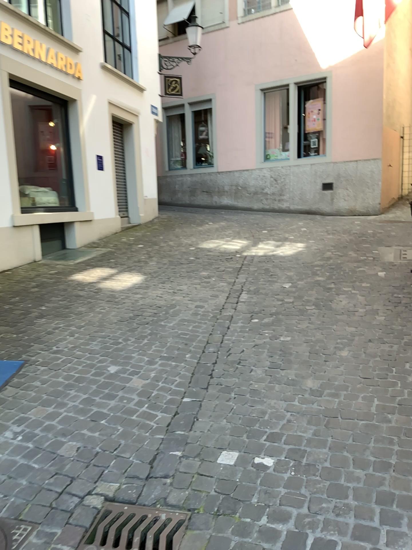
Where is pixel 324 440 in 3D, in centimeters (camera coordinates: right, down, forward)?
(58, 83, 228)

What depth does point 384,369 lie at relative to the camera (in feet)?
9.69

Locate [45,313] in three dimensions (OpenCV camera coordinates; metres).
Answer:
(-1.54, 0.38, 4.36)

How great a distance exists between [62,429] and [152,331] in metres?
1.52

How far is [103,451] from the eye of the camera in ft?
7.67

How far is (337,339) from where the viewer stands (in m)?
3.51

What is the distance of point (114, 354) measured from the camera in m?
3.48

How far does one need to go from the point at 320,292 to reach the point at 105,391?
2.64 metres

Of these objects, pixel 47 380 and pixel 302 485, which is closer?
pixel 302 485

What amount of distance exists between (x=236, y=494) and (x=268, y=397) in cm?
84

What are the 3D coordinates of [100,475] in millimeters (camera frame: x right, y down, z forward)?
(-502, 954, 2172)

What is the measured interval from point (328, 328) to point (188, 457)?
1895 mm

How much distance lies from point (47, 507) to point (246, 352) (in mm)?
1822

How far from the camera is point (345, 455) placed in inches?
84.4

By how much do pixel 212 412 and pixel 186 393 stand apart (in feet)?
0.99

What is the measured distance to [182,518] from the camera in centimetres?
189

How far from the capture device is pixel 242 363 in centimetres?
328

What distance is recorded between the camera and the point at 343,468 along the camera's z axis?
6.76ft

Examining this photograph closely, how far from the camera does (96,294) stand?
499 centimetres
